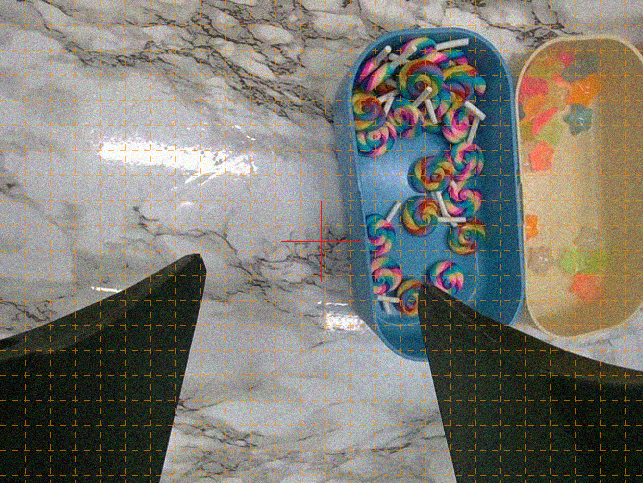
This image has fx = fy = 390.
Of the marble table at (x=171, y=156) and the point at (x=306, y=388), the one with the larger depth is the point at (x=306, y=388).
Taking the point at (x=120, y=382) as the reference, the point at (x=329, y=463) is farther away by 18.7 cm.
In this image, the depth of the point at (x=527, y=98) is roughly 25.4 cm.
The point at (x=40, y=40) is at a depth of 21.2 cm.
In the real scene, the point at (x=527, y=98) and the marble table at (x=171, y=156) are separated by 22.9 cm, point to point.
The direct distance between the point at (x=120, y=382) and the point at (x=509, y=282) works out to 23.4 cm.
